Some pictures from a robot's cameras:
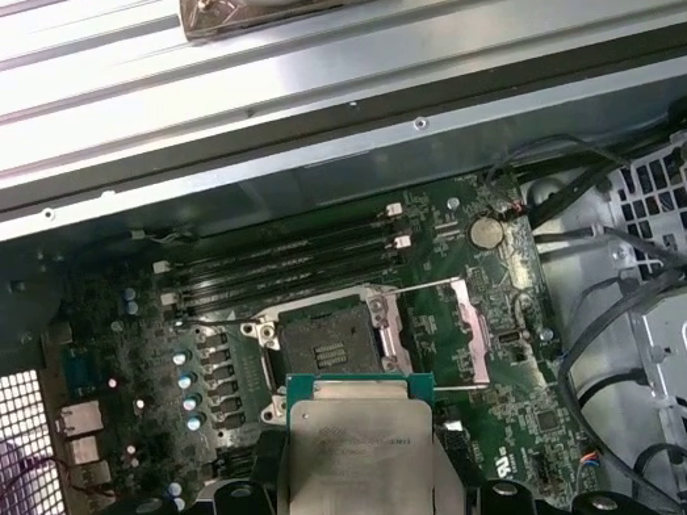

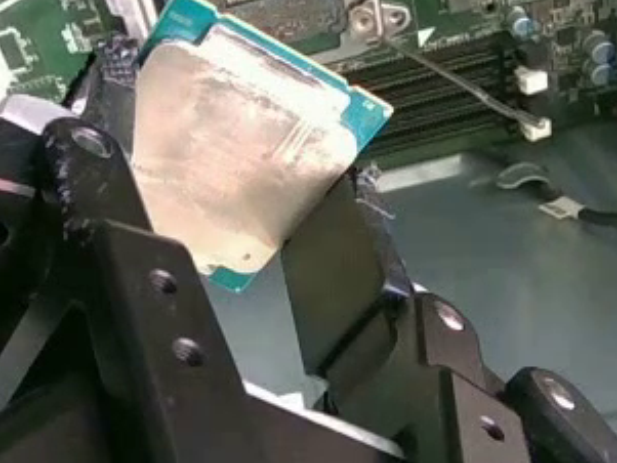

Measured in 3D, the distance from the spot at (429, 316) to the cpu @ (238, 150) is two inches.
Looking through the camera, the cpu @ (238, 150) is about six inches away.
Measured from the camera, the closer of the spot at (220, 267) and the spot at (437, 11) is the spot at (220, 267).
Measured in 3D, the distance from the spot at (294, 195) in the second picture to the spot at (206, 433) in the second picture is three inches.
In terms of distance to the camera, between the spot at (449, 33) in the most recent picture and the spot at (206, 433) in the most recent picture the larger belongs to the spot at (449, 33) in the most recent picture.
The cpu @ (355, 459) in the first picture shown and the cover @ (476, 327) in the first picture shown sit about seven inches from each other.
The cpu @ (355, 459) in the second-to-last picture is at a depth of six inches.
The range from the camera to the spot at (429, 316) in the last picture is five inches.
